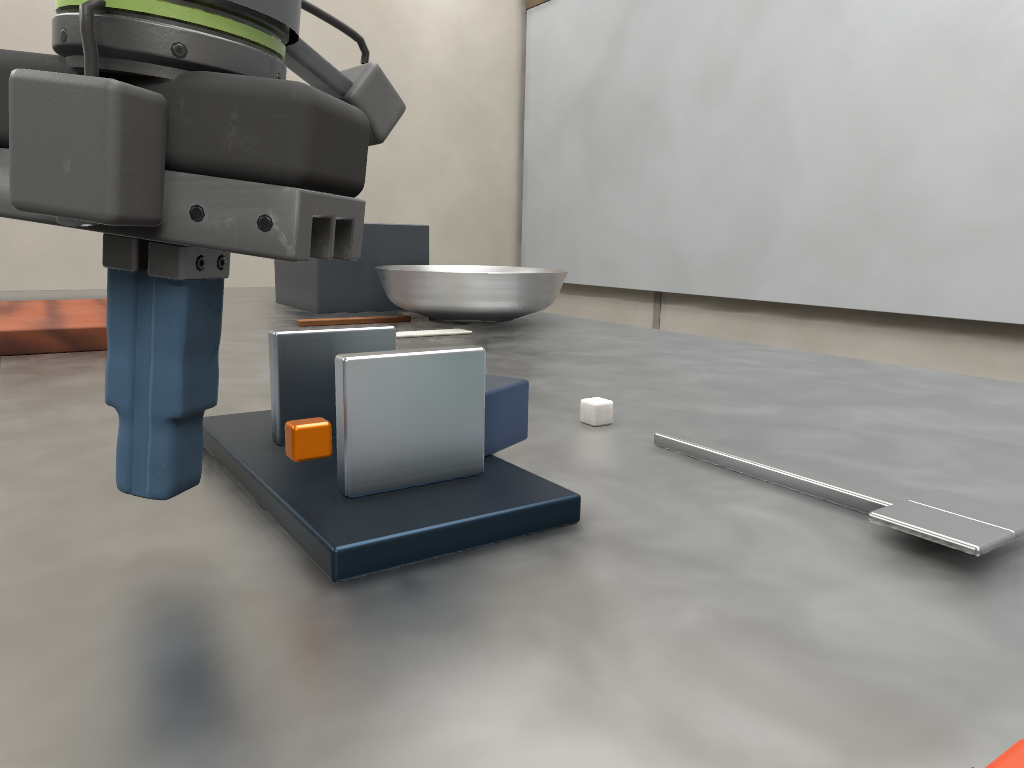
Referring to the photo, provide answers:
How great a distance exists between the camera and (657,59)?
2.164 metres

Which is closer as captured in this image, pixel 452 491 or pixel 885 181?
pixel 452 491

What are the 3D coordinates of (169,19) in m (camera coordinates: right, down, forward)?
(-0.090, -0.096, 0.195)

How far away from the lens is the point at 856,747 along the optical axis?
160mm

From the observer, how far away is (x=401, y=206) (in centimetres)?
253.3

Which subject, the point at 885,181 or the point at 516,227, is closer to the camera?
the point at 885,181

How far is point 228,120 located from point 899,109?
1.760 metres

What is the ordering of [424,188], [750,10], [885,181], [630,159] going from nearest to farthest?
[885,181]
[750,10]
[630,159]
[424,188]

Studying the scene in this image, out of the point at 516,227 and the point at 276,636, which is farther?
the point at 516,227

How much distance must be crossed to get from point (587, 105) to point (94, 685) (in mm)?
2490

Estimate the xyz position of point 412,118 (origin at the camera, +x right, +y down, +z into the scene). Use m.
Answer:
(-0.338, -0.901, 2.502)

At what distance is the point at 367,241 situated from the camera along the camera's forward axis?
107.8 cm

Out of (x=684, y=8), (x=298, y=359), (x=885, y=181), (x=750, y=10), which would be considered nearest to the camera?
(x=298, y=359)

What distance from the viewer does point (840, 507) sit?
1.013 feet

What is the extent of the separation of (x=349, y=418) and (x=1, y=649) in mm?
118

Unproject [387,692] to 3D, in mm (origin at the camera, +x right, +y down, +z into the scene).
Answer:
(-30, 73, 176)

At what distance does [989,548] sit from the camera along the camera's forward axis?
0.248 metres

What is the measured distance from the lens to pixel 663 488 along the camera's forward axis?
0.328 m

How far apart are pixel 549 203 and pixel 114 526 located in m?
2.492

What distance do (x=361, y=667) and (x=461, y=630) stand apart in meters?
0.031

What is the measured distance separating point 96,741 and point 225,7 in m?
0.183

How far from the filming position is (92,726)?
16.1 centimetres

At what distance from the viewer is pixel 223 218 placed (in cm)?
20.4
